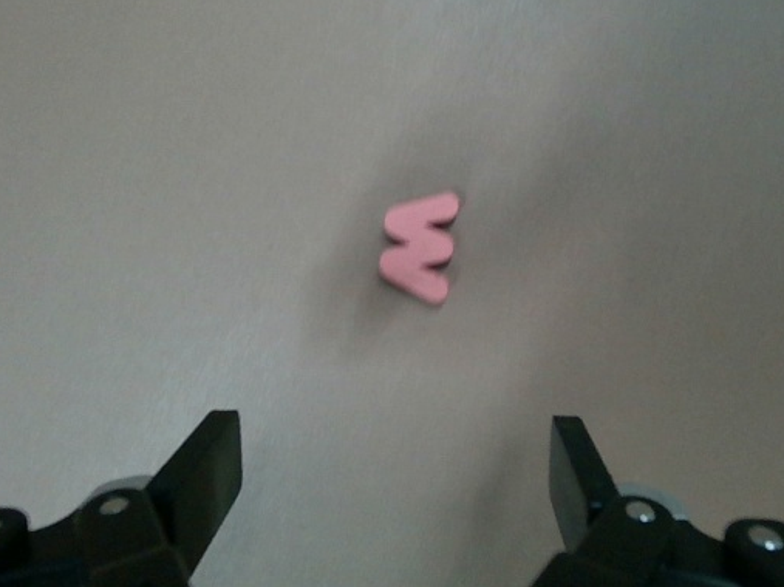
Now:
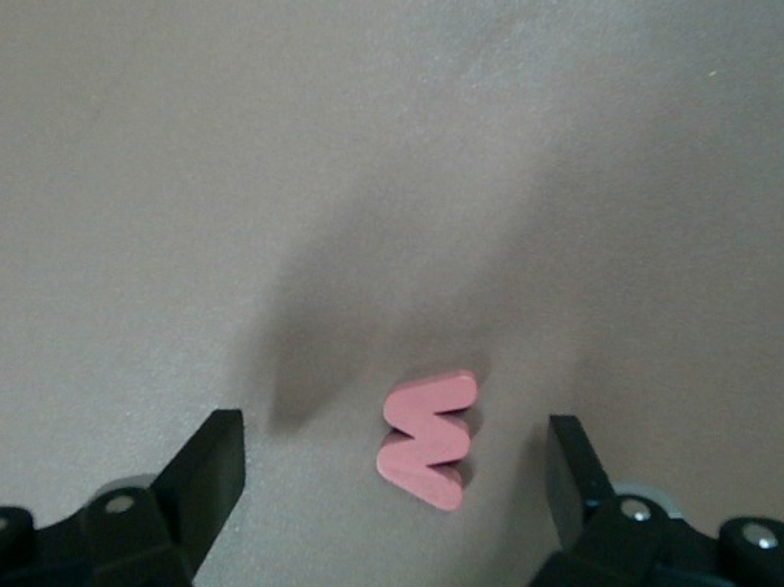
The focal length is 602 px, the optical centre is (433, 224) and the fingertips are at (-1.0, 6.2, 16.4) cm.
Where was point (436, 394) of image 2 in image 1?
[427, 211]
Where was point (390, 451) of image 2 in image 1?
[389, 257]
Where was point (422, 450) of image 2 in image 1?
[415, 256]
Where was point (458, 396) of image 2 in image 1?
[444, 212]
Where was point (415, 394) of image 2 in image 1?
[409, 211]
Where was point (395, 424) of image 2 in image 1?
[394, 235]
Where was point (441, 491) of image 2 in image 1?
[431, 290]
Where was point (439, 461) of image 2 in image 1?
[429, 264]
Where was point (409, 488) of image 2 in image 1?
[404, 288]
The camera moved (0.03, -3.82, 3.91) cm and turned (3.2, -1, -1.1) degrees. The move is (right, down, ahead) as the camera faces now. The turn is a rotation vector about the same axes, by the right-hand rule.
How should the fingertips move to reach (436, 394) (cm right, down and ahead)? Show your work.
Match in image 1: (427, 211)
Lens distortion: small
With the camera's turn undone = (427, 211) rotated by (-3.2, 1, 1.1) degrees = (437, 245)
Disparity in y = 245 - 394 = -149 px
Pixels from centre = 245 - 224 = 21 px
Depth = (focal length · move down - pixels from centre · move ahead) / disparity = (602 · (-3.82) - 21 · 3.91) / (-149) = (-2299.64 - 82.11) / (-149) = -2381.75 / (-149) = 16.0 cm
Right of the camera = (x - centre x) · depth / focal length = (436 - 433) · 16.0 / 602 = 0.1 cm
Down from the camera = (y - centre y) · depth / focal length = (394 - 224) · 16.0 / 602 = 4.5 cm
From the fingertips = (right, down, depth) - fingertips = (0.1, 4.5, 16.0) - (-1.0, 6.2, 16.4) = (1.1, -1.7, -0.4) cm
If I closed now, would that point be between the fingertips? maybe
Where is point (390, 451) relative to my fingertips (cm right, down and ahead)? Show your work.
Match in image 1: (389, 257)
Lens distortion: small
With the camera's turn undone = (389, 257) rotated by (-3.2, 1, 1.1) degrees = (398, 290)
Disparity in y = 290 - 451 = -161 px
Pixels from centre = 290 - 224 = 66 px
Depth = (focal length · move down - pixels from centre · move ahead) / disparity = (602 · (-3.82) - 66 · 3.91) / (-161) = (-2299.64 - 258.06) / (-161) = -2557.7 / (-161) = 15.9 cm
Right of the camera = (x - centre x) · depth / focal length = (390 - 433) · 15.9 / 602 = -1.1 cm
Down from the camera = (y - centre y) · depth / focal length = (451 - 224) · 15.9 / 602 = 6.0 cm
From the fingertips = (right, down, depth) - fingertips = (-1.1, 6.0, 15.9) - (-1.0, 6.2, 16.4) = (-0.1, -0.2, -0.5) cm
If I closed now, would that point be between the fingertips? yes
